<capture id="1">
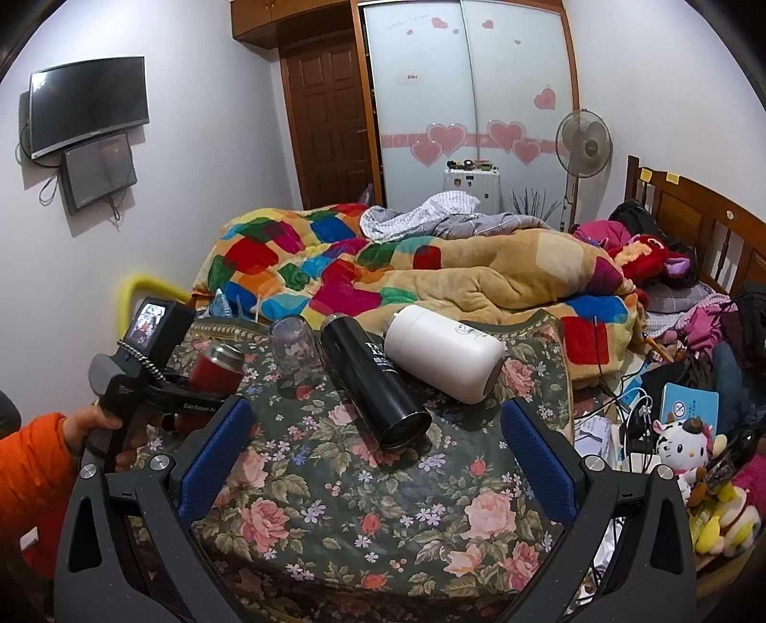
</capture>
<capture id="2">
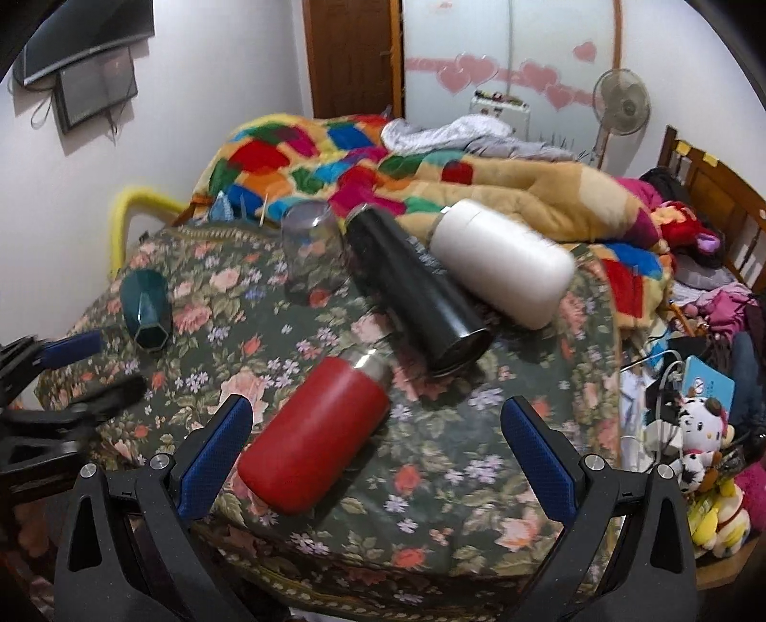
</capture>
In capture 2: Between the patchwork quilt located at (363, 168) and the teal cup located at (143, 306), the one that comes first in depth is the teal cup.
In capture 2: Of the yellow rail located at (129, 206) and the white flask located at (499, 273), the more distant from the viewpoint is the yellow rail.
